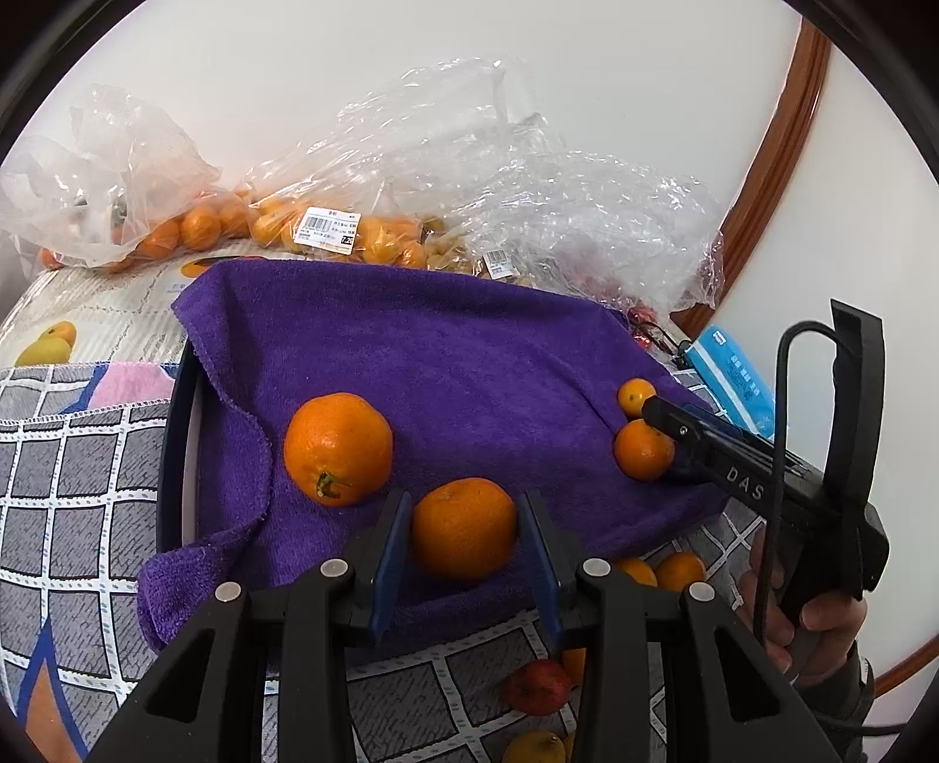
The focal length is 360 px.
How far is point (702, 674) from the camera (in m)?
0.041
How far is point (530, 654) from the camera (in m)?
0.122
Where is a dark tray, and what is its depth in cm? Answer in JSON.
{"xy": [175, 445], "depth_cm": 10.1}
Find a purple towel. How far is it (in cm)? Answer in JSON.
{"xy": [445, 364], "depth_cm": 22.6}
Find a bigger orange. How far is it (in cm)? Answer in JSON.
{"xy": [337, 449], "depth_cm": 11.6}
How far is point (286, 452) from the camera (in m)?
0.119
